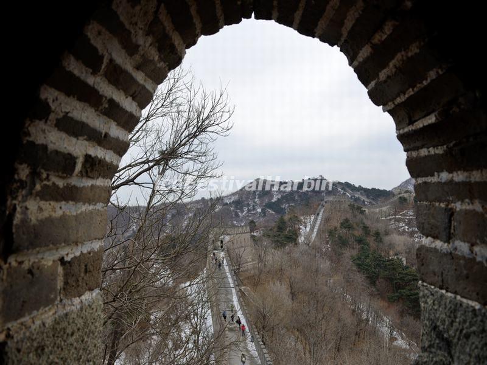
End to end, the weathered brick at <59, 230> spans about 0.34 m.
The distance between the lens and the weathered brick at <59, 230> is 1.51 m.
